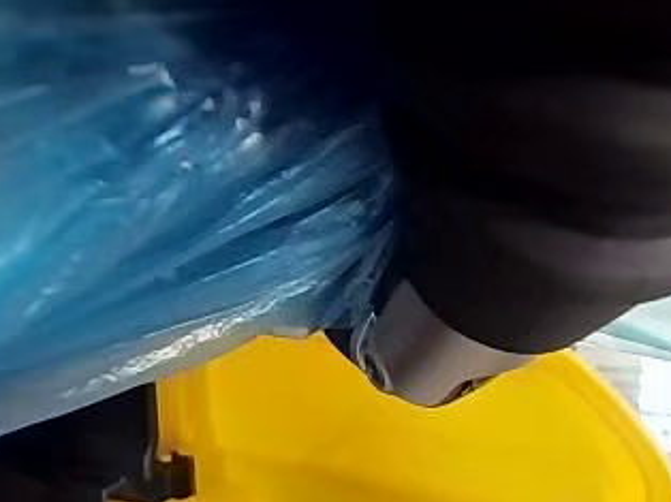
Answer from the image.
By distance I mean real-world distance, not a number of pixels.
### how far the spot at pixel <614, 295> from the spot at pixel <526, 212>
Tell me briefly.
Estimated: 2.1 centimetres.

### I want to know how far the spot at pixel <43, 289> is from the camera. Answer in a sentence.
It's roughly 9.4 centimetres from the lens.

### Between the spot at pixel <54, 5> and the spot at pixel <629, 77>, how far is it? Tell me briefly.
Roughly 8.6 centimetres in a straight line.

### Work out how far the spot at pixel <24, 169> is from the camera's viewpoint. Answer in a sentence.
The spot at pixel <24, 169> sits about 9.5 centimetres away.

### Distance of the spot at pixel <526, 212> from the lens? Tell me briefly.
9.4 centimetres or so.

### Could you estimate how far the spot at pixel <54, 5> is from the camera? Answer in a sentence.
It's about 10.5 centimetres away.

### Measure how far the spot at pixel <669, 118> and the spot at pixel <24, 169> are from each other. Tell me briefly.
Looks like 8.7 centimetres.

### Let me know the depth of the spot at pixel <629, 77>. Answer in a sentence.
It's about 7.6 centimetres away.

